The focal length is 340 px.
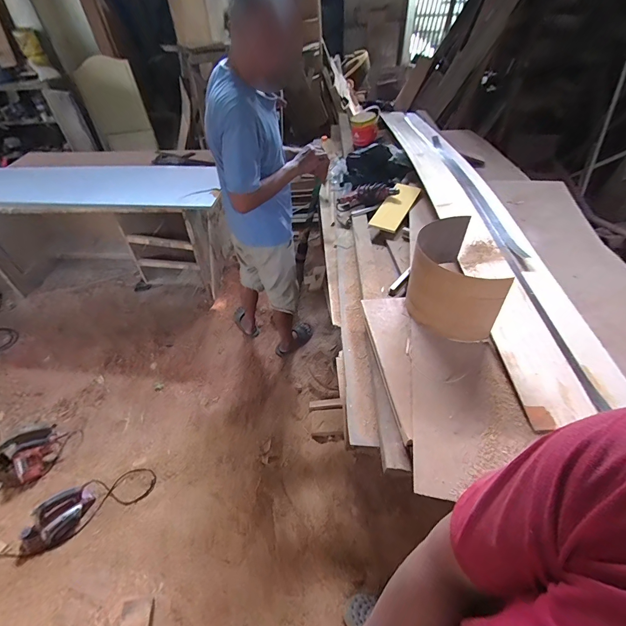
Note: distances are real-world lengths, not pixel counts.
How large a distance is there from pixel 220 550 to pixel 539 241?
170.2cm

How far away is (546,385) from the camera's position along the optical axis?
0.848 meters

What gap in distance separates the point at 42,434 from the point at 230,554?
3.440 ft

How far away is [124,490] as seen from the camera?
4.930 ft

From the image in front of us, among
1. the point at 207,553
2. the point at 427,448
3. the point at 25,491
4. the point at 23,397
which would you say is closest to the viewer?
the point at 427,448

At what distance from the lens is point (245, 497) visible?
1530 millimetres

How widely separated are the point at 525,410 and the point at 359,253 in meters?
0.791

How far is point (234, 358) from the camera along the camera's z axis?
2.018m

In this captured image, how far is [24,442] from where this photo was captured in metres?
1.533

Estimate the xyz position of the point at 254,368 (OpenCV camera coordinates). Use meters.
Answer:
(-0.338, 0.319, 1.955)

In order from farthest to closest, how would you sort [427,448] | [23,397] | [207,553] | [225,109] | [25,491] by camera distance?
[23,397] > [25,491] > [207,553] > [225,109] > [427,448]

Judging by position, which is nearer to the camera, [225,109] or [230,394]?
[225,109]

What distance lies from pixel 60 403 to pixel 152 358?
1.643 ft

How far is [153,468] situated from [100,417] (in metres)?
0.478

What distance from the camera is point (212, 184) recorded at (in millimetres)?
1944

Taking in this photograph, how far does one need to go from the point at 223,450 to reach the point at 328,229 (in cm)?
119.7

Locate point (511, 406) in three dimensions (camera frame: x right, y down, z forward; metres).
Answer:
(0.483, 0.225, 0.817)

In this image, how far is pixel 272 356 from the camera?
78.13 inches

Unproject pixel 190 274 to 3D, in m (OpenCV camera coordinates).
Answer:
(-0.814, -0.260, 2.259)

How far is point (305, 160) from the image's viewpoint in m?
1.343

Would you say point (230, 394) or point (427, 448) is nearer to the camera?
point (427, 448)

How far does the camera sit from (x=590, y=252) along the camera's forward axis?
119.5 centimetres

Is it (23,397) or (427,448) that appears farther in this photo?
(23,397)
